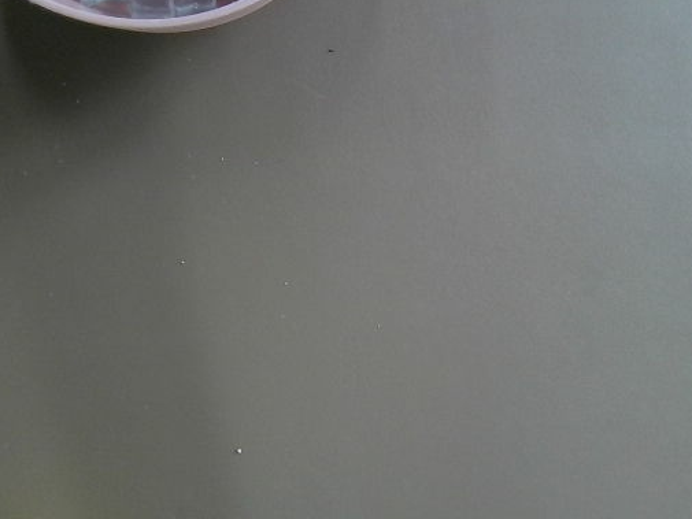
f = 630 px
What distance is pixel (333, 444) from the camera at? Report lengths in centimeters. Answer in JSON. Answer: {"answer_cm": 37.3}
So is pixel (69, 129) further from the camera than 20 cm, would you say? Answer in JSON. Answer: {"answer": true}
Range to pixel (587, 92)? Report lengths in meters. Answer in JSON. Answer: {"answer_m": 0.361}
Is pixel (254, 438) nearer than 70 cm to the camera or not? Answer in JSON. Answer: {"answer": true}
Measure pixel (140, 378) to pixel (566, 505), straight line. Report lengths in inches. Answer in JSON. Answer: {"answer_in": 10.4}
